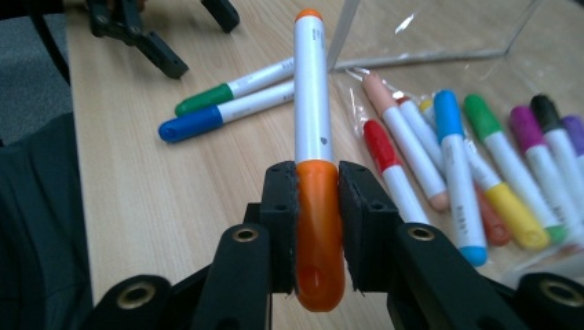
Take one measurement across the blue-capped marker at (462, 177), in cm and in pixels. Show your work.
True size: about 1.5 cm
Edges: (447, 180), (471, 176)
Apparent size = sqrt((471 - 447)^2 + (180 - 176)^2) = 24 px
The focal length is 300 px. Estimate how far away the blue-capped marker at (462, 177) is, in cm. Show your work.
Distance from the camera = focal length * true size / apparent size = 300 * 1.5 / 24 = 18.8 cm
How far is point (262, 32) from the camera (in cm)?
31.9
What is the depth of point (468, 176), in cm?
19.9
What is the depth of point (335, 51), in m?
0.265
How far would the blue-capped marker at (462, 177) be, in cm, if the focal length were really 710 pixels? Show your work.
Distance from the camera = focal length * true size / apparent size = 710 * 1.5 / 24 = 44.4 cm
